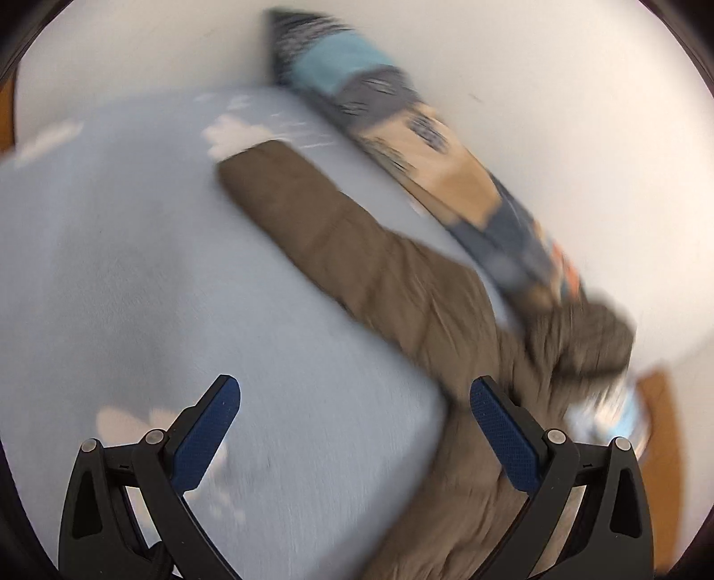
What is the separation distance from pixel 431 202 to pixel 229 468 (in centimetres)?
53.5

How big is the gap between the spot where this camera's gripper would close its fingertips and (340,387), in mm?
121

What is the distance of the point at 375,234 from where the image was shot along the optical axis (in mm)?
347

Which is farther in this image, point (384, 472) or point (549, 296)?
point (549, 296)

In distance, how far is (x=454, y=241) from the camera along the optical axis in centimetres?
54.6

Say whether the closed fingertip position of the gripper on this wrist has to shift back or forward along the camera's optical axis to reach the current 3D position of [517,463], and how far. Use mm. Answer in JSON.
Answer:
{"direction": "back", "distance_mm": 67}

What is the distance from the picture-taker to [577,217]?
0.81m

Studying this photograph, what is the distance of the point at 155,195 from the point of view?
218 millimetres

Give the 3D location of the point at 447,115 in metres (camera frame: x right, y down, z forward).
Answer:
(0.333, -0.668, 0.804)

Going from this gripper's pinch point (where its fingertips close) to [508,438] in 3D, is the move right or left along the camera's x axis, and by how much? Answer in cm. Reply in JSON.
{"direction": "right", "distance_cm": 5.0}

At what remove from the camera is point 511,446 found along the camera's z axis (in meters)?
0.07

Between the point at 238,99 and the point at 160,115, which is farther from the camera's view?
the point at 238,99

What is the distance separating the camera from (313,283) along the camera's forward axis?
0.28m

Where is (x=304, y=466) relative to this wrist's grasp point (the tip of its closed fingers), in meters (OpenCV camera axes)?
(-0.041, 0.099, 0.057)

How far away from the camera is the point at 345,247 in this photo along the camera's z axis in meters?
0.30

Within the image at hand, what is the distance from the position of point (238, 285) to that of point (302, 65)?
496 mm

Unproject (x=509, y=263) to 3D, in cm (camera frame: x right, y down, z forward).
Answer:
(32.6, -7.5, 51.9)

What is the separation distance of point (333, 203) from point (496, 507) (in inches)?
16.69

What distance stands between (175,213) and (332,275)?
0.18 metres

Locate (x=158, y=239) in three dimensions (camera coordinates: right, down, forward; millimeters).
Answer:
(-184, -55, 205)

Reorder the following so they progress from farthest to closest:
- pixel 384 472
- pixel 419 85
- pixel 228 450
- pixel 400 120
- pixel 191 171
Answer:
pixel 419 85
pixel 400 120
pixel 191 171
pixel 384 472
pixel 228 450

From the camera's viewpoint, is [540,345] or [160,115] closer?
[160,115]

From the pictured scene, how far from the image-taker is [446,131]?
1.576 feet

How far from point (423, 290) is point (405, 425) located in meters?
0.16

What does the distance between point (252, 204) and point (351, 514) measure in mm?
313

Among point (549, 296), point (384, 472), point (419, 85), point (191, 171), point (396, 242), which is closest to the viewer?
point (384, 472)

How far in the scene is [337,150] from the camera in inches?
18.83
